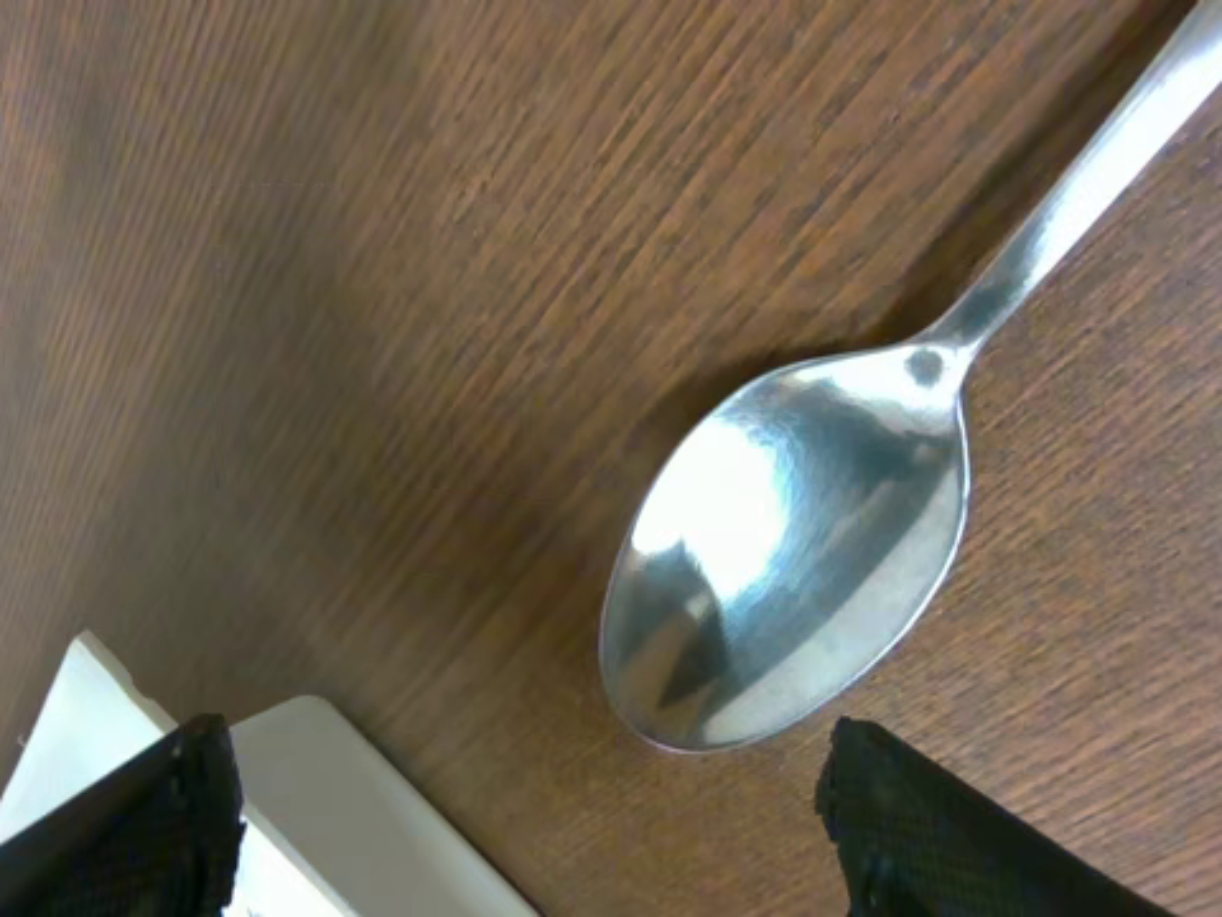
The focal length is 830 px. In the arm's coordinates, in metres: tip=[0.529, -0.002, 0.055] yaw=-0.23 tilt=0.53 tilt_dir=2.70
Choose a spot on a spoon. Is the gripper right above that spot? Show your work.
Spoon: pixel (793, 543)
Where the gripper would land: (646, 623)
Error right in the picture ≈ 0.019 m
Error up in the picture ≈ 0.015 m
Picture right, in the arm's axes = (cos(yaw), sin(yaw)) = (cos(-0.23), sin(-0.23)) = (0.974, -0.228)
Picture up, in the arm's axes = (-sin(yaw), cos(yaw)) = (0.228, 0.974)
Move = error right × picture right + error up × picture up = 0.019 × (0.974, -0.228) + 0.015 × (0.228, 0.974) = (0.022, 0.010) m
Target = tip + move = (0.529, -0.002) + (0.022, 0.010) = (0.551, 0.008) m
Length of the move = √(0.022² + 0.010²) = 0.024 m
Lined up (within 0.02 m)? 0.024 ≥ 0.02, so no
